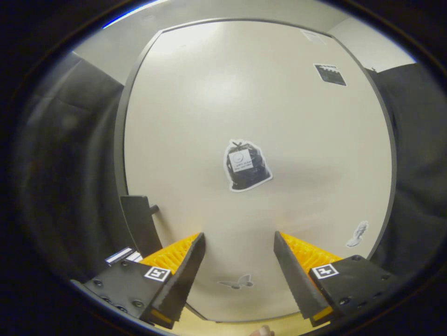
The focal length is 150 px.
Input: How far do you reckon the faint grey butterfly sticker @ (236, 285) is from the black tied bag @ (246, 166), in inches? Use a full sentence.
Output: Going straight from the faint grey butterfly sticker @ (236, 285) to the black tied bag @ (246, 166) covers 6.8 in.
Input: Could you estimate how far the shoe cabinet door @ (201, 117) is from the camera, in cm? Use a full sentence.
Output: The range from the camera to the shoe cabinet door @ (201, 117) is 14.3 cm.
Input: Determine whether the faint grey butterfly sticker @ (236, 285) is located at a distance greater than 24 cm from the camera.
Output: no
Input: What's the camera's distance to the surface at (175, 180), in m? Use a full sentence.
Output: The surface at (175, 180) appears at a camera distance of 0.146 m.
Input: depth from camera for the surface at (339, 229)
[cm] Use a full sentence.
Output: Along the camera's viewing axis, the surface at (339, 229) is 12.1 cm out.
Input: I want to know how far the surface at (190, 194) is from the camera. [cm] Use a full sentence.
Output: In this image, the depth of the surface at (190, 194) is roughly 14.4 cm.
